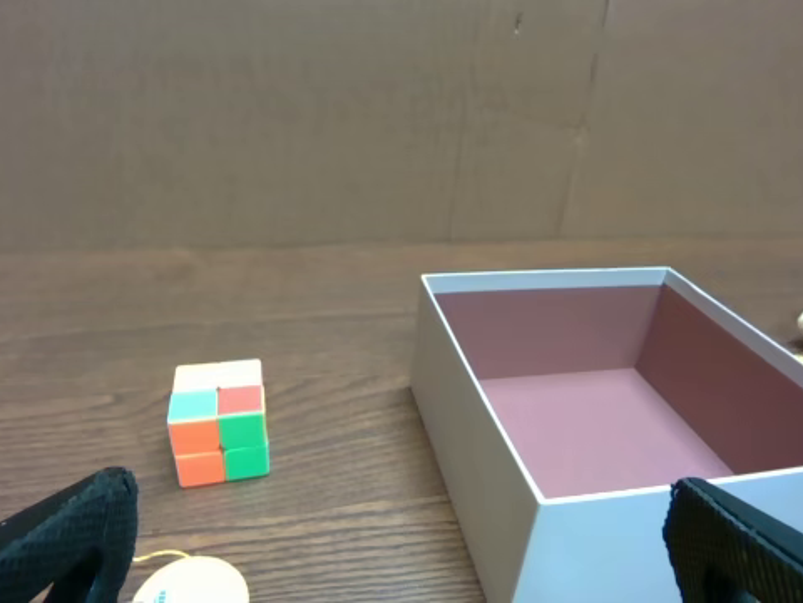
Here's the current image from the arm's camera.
Q: Compared with the jaws, is the box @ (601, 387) on the left or the right?
[A] right [B] left
A: A
Q: Along the gripper's pointing direction, how far is the fingertip plane from the cube @ (219, 436)?
[A] 10.1 cm [B] 15.8 cm
A: B
Q: What is the projected distance from the fingertips to the box along the approach direction?
[A] 94.1 cm [B] 27.5 cm [C] 41.4 cm [D] 62.4 cm
A: B
Q: The cube @ (219, 436) sideways from the fingers: how far?
[A] left: 9.9 cm [B] right: 9.9 cm
A: A
